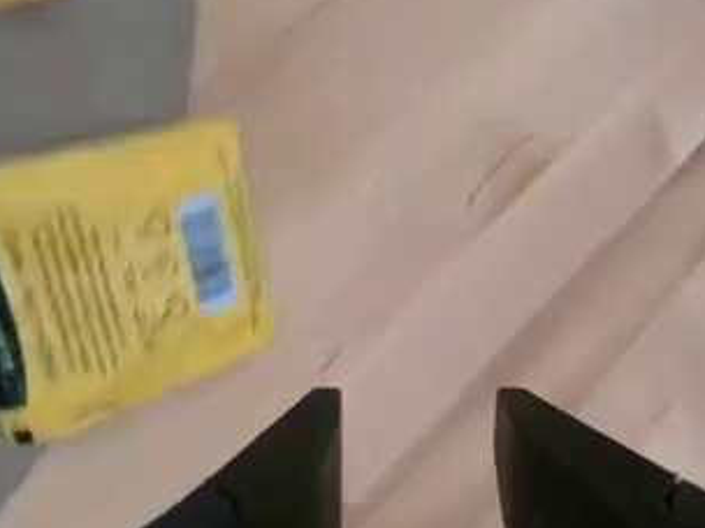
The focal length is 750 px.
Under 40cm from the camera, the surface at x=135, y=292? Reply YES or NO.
YES

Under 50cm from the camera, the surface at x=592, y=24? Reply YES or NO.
YES

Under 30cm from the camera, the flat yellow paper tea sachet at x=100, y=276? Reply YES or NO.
YES

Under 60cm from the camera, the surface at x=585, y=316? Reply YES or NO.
YES

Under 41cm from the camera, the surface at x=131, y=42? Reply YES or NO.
YES

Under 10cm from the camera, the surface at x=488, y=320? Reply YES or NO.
NO

